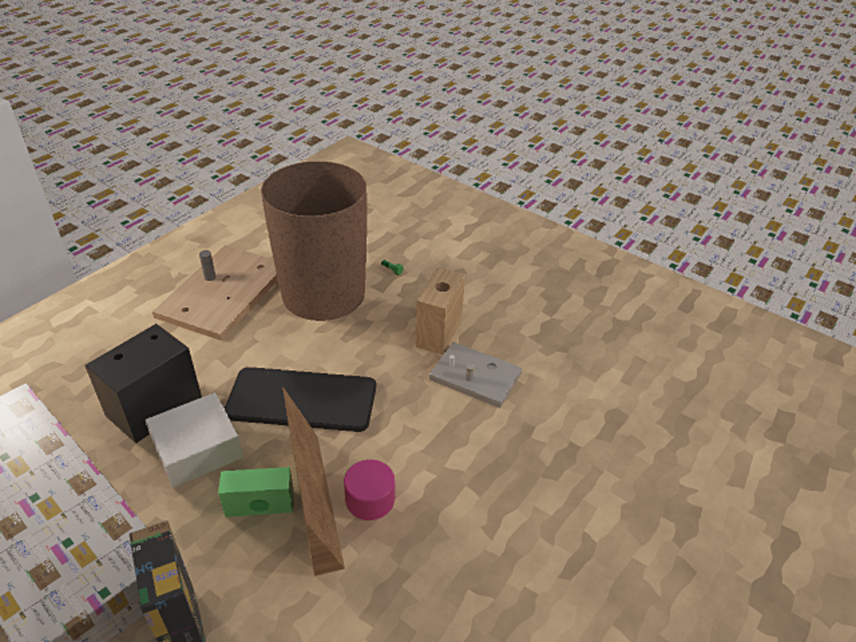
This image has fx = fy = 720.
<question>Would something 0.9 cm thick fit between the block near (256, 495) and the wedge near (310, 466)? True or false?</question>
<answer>false</answer>
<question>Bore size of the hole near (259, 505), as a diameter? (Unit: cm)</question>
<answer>1.8 cm</answer>
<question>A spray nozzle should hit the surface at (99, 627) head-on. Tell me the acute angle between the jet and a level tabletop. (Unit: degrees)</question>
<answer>0°</answer>
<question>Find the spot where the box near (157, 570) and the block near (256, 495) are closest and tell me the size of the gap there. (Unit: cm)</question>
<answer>7.1 cm</answer>
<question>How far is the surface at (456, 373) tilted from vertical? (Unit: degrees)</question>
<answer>90°</answer>
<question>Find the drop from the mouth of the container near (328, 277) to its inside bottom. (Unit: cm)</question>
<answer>14.3 cm</answer>
